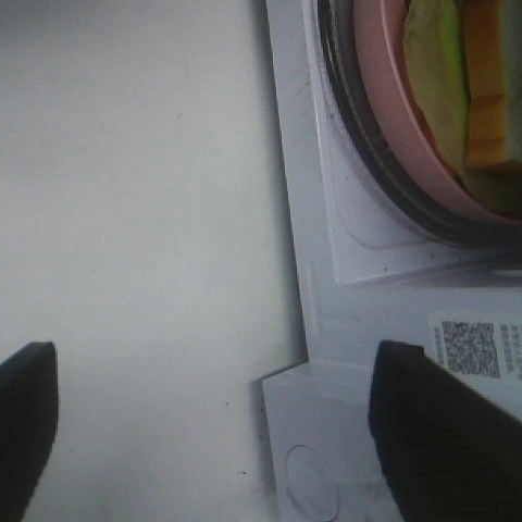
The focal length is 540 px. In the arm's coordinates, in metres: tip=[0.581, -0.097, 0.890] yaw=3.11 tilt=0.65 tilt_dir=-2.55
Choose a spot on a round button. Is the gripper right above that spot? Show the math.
Round button: at (312, 488)
Going straight down, the gripper lands at: (35, 308)
Gap right in the picture ≈ 0.117 m
Gap up in the picture ≈ -0.089 m
Picture right, in the arm's axes = (cos(yaw), sin(yaw)) = (cos(3.11), sin(3.11)) = (-1.000, 0.032)
Picture up, in the arm's axes = (-sin(yaw), cos(yaw)) = (-0.032, -1.000)
Move = gap right · picture right + gap up · picture up = 0.117 · (-1.000, 0.032) + (-0.089) · (-0.032, -1.000) = (-0.114, 0.093) m
New position = tip + move = (0.581, -0.097) + (-0.114, 0.093) = (0.467, -0.004) m
Length of the move = √((-0.114)² + 0.093²) = 0.147 m
Lined up (within 0.02 m)? 0.147 ≥ 0.02, so no
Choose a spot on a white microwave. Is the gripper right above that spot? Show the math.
White microwave: at (397, 269)
Going straight down, the gripper lands at: (35, 308)
Gap right in the picture ≈ 0.192 m
Gap up in the picture ≈ 0.014 m
Picture right, in the arm's axes = (cos(yaw), sin(yaw)) = (cos(3.11), sin(3.11)) = (-1.000, 0.032)
Picture up, in the arm's axes = (-sin(yaw), cos(yaw)) = (-0.032, -1.000)
Move = gap right · picture right + gap up · picture up = 0.192 · (-1.000, 0.032) + 0.014 · (-0.032, -1.000) = (-0.192, -0.008) m
New position = tip + move = (0.581, -0.097) + (-0.192, -0.008) = (0.389, -0.105) m
Length of the move = √((-0.192)² + (-0.008)²) = 0.192 m
Lined up (within 0.02 m)? 0.192 ≥ 0.02, so no
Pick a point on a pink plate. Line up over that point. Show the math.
Pink plate: at (381, 19)
Going straight down, the gripper lands at: (35, 308)
Gap right in the picture ≈ 0.138 m
Gap up in the picture ≈ 0.134 m
Picture right, in the arm's axes = (cos(yaw), sin(yaw)) = (cos(3.11), sin(3.11)) = (-1.000, 0.032)
Picture up, in the arm's axes = (-sin(yaw), cos(yaw)) = (-0.032, -1.000)
Move = gap right · picture right + gap up · picture up = 0.138 · (-1.000, 0.032) + 0.134 · (-0.032, -1.000) = (-0.142, -0.130) m
New position = tip + move = (0.581, -0.097) + (-0.142, -0.130) = (0.439, -0.227) m
Length of the move = √((-0.142)² + (-0.130)²) = 0.193 m
Already lined up (within 0.02 m)? 0.193 ≥ 0.02, so no
